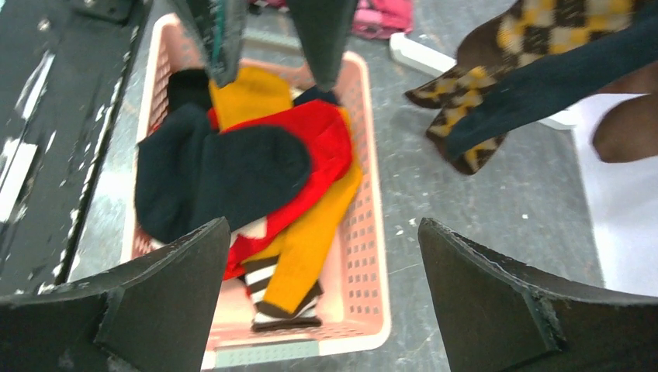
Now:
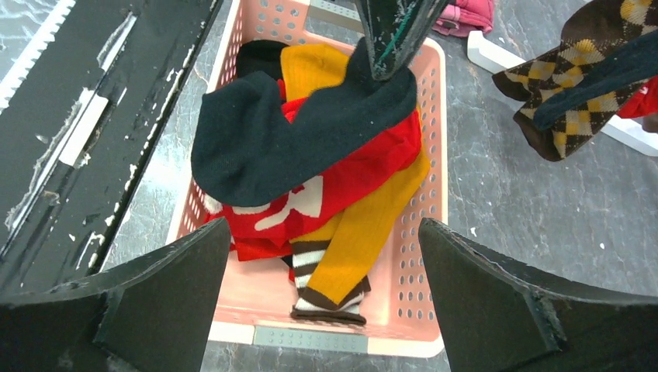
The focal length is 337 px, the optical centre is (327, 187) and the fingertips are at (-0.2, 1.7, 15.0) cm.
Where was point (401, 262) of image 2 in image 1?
[348, 263]
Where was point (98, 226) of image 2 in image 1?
[47, 278]
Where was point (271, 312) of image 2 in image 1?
[233, 329]
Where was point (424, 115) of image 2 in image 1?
[353, 124]
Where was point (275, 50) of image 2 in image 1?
[202, 78]
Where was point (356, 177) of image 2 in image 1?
[295, 195]
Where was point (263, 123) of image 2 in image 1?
[198, 157]
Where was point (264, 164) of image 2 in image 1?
[206, 198]
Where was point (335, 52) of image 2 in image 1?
[263, 73]
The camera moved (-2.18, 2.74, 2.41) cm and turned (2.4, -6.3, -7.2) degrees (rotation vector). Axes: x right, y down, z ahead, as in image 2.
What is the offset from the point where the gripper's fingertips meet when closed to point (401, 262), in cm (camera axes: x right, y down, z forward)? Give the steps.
In image 1: (348, 263)
Lens distortion: small
With the camera's turn undone = (348, 263) rotated by (-2.4, 6.3, 7.2) degrees = (375, 283)
Shift in x = 375 - 401 = -26 px
Pixels from centre = 375 - 327 = 48 px
Depth = (focal length * move right - pixels from centre * move ahead) / shift = (337 * (-2.18) - 48 * 2.41) / (-26) = (-734.66 - 115.68) / (-26) = -850.34 / (-26) = 32.7 cm
Right of the camera = (x - centre x) * depth / focal length = (401 - 327) * 32.7 / 337 = 7.2 cm
Down from the camera = (y - centre y) * depth / focal length = (262 - 187) * 32.7 / 337 = 7.3 cm
From the fingertips = (right, down, depth) - fingertips = (7.2, 7.3, 32.7) - (-0.2, 1.7, 15.0) = (7.4, 5.6, 17.7) cm
Between the fingers? no
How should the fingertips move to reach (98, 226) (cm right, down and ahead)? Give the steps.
In image 1: (47, 278)
Lens distortion: small
With the camera's turn undone = (47, 278) rotated by (-2.4, 6.3, 7.2) degrees = (93, 254)
Shift in y = 254 - 226 = 28 px
Pixels from centre = 254 - 187 = 67 px
Depth = (focal length * move down - pixels from centre * move ahead) / shift = (337 * 2.74 - 67 * 2.41) / 28 = (923.38 - 161.47) / 28 = 761.91 / 28 = 27.2 cm
Right of the camera ~ -18.7 cm
Down from the camera ~ 3.2 cm
From the fingertips = (right, down, depth) - fingertips = (-18.7, 3.2, 27.2) - (-0.2, 1.7, 15.0) = (-18.5, 1.5, 12.2) cm
Between the fingers? no
